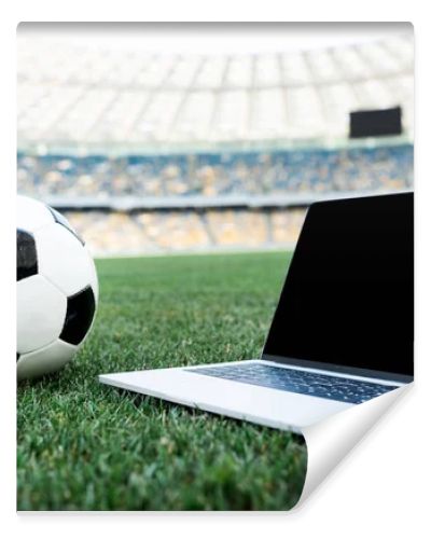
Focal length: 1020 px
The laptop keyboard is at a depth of 116.2 cm.
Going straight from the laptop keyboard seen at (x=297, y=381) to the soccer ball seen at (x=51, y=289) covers 30.4 cm.
